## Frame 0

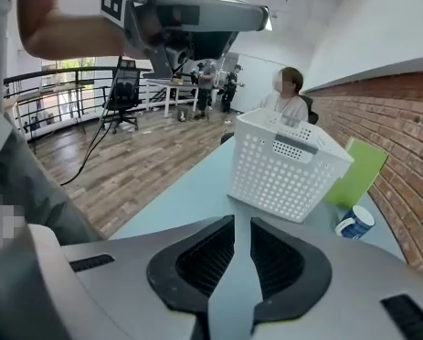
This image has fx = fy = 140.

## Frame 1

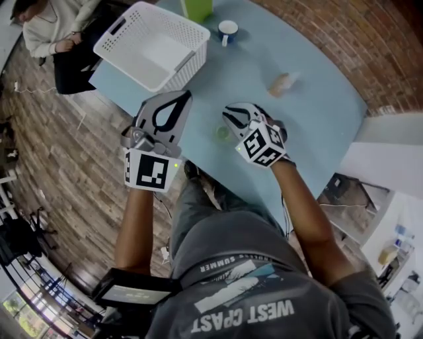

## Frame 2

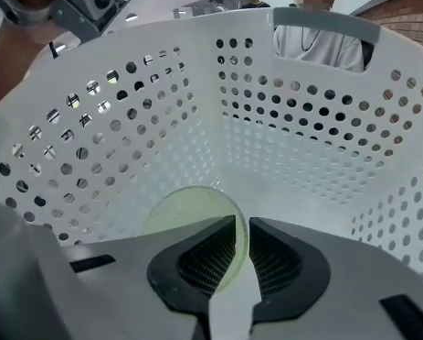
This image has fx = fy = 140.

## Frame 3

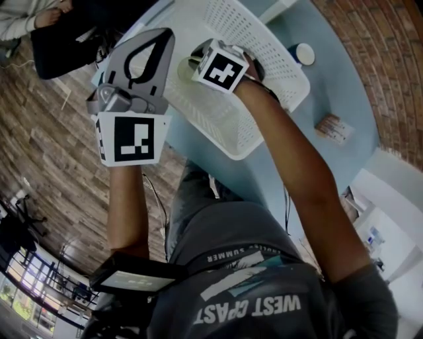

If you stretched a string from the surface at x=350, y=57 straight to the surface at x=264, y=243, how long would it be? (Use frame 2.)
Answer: Approximately 81.9 centimetres
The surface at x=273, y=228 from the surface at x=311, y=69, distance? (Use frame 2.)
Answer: Approximately 12.4 centimetres
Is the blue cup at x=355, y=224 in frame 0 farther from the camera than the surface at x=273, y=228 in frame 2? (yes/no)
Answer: Yes
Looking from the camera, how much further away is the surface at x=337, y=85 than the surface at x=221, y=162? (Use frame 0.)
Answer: Approximately 53.8 centimetres
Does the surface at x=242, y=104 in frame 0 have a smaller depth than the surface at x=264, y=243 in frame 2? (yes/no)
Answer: No
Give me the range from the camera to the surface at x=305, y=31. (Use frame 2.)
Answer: Approximately 39.2 centimetres
